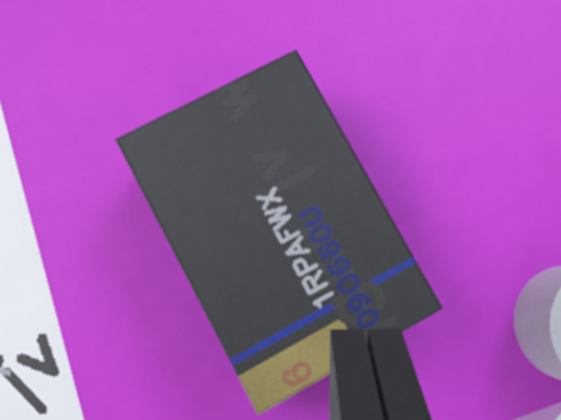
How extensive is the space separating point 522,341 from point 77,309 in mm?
118

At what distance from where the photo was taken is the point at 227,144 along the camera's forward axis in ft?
0.432

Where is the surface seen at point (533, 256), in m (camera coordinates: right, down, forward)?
(0.070, 0.013, 0.160)

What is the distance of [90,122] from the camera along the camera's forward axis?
16.2 cm

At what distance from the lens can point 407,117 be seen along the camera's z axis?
16.4 cm

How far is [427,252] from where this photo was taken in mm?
159

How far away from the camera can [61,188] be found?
160 millimetres

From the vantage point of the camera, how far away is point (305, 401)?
15.4cm

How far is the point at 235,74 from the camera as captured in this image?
0.540 feet

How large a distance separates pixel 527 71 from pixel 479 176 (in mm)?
35

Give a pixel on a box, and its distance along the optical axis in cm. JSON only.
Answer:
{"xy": [275, 226], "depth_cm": 12.9}

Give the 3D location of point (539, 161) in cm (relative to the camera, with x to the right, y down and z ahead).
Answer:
(7.4, -1.4, 16.3)

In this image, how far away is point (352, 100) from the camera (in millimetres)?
164

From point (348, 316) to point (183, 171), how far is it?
0.049 meters
